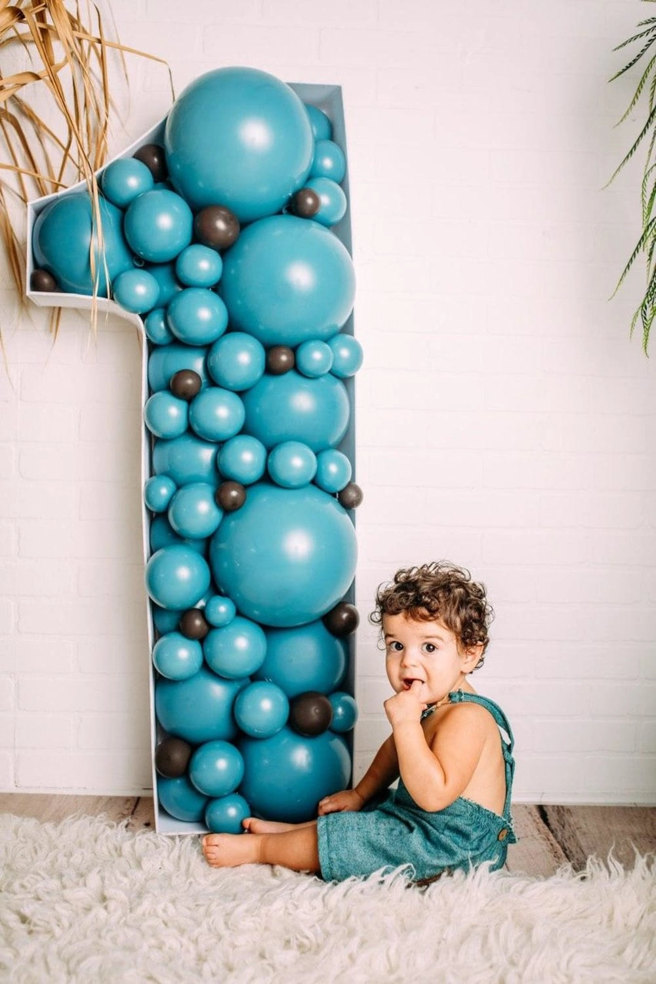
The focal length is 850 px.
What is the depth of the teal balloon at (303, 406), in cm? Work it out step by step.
Edge pixels: (245, 411), (350, 411)
Actual size ≈ 20.9 cm
Size in pixels = 350 − 245 = 105 px
Depth = focal length × actual size ÷ size in pixels = 850 × 20.9 ÷ 105 = 169.2 cm
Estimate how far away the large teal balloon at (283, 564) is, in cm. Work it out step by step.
Edge pixels: (209, 555), (357, 555)
Actual size ≈ 28.5 cm
Size in pixels = 357 − 209 = 148 px
Depth = focal length × actual size ÷ size in pixels = 850 × 28.5 ÷ 148 = 163.7 cm
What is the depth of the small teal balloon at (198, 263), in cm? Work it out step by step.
Edge pixels: (174, 266), (222, 266)
Actual size ≈ 9.3 cm
Size in pixels = 222 − 174 = 48 px
Depth = focal length × actual size ÷ size in pixels = 850 × 9.3 ÷ 48 = 164.7 cm
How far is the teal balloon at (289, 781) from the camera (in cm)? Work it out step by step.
Edge pixels: (243, 776), (351, 776)
Actual size ≈ 21.4 cm
Size in pixels = 351 − 243 = 108 px
Depth = focal length × actual size ÷ size in pixels = 850 × 21.4 ÷ 108 = 168.4 cm
